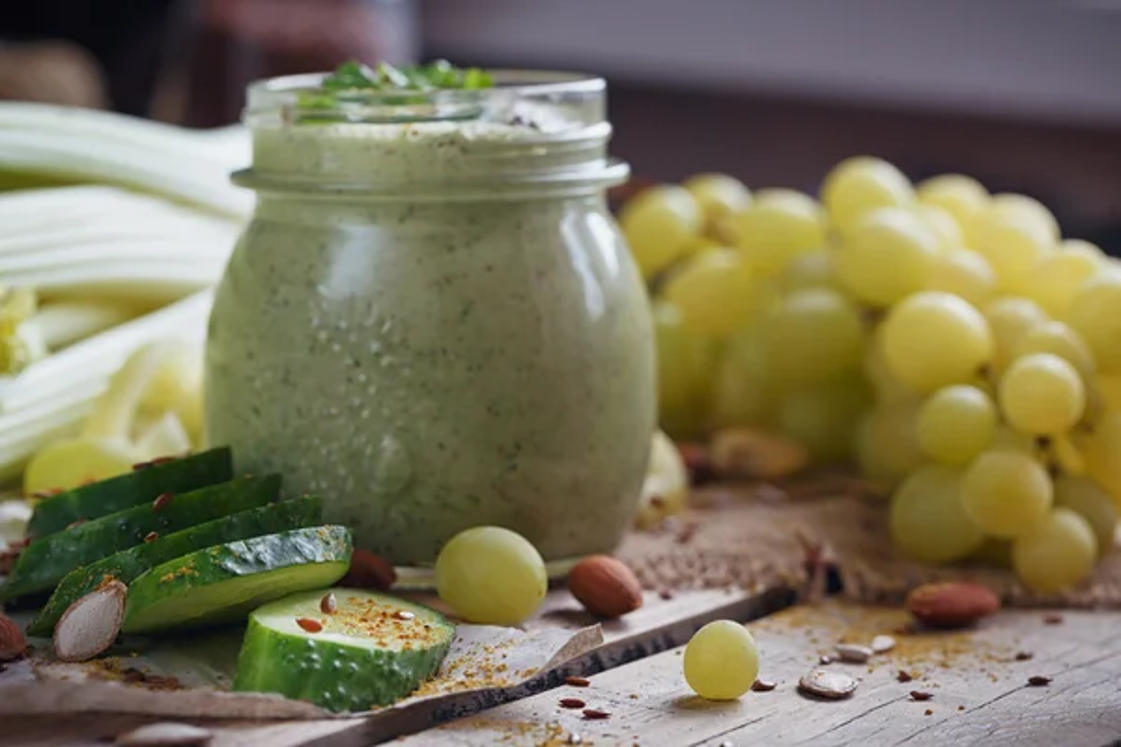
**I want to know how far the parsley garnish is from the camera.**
44cm.

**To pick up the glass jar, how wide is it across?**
9cm.

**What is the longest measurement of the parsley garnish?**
3cm.

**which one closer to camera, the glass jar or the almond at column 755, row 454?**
The glass jar.

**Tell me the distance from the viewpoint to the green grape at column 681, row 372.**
54cm.

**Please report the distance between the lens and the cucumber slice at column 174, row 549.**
40cm.

